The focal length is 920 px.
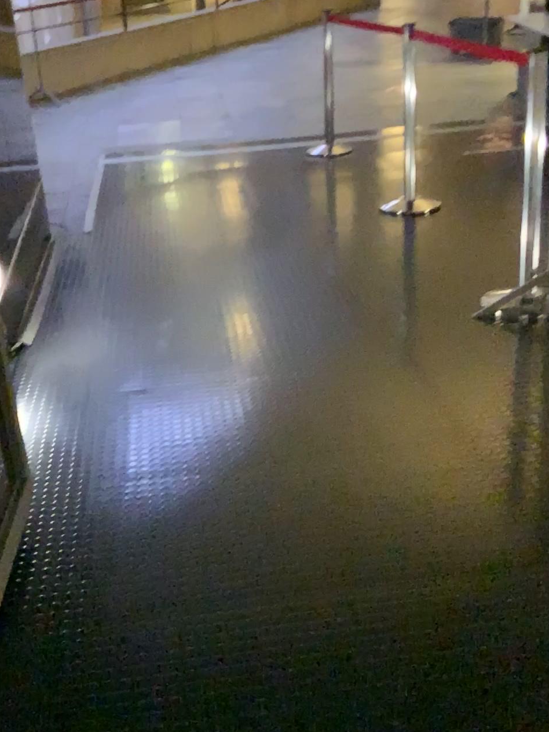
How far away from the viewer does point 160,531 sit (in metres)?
2.46

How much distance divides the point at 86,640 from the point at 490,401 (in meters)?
1.55

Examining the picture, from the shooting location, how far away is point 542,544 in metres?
2.32

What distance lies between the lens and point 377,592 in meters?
2.19

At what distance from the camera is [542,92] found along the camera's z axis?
11.4ft

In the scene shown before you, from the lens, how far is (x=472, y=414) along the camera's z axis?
2.95 m

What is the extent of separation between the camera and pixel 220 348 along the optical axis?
11.5 ft

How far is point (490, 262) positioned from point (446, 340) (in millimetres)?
788

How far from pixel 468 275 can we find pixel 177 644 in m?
2.44

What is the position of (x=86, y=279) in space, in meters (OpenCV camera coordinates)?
(-0.87, -0.40, 4.21)

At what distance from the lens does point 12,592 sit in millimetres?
2244

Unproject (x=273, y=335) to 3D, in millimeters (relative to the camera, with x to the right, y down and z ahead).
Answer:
(-6, -118, 3593)

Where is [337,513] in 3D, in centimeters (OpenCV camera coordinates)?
(17, 40, 249)

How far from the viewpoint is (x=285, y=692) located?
191 cm

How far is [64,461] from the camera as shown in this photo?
9.17 feet

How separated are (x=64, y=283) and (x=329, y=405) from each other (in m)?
1.71

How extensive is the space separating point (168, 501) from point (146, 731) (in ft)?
2.69
